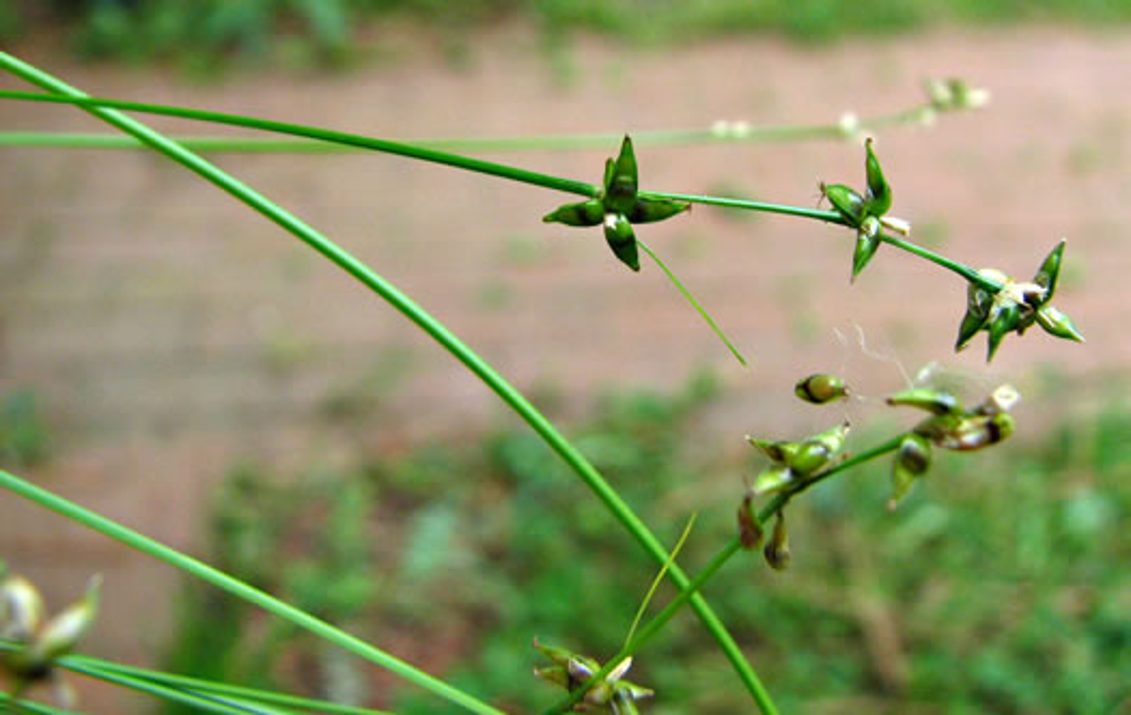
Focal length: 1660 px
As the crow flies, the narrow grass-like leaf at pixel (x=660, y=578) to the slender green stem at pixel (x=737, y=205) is 0.015 metres.
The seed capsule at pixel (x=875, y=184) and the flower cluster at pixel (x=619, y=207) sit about 0.010 metres from each other.
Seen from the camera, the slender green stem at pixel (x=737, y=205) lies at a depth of 0.067 metres.
